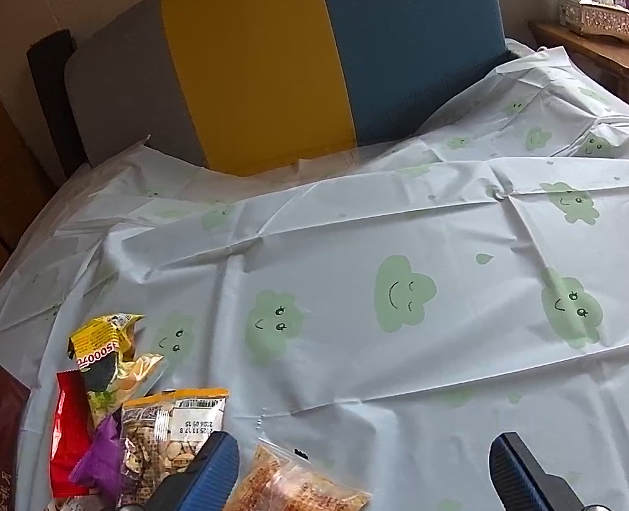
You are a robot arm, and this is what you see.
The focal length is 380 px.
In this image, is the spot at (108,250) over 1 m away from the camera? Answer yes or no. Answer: No
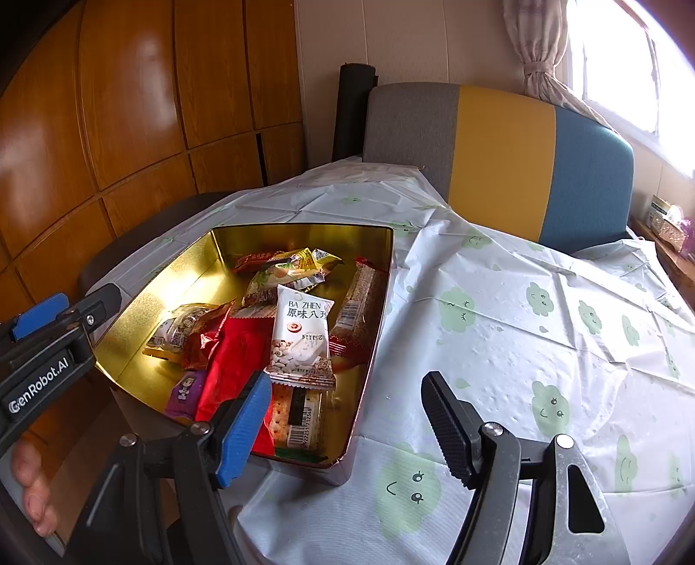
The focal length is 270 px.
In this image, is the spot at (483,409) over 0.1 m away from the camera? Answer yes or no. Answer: Yes
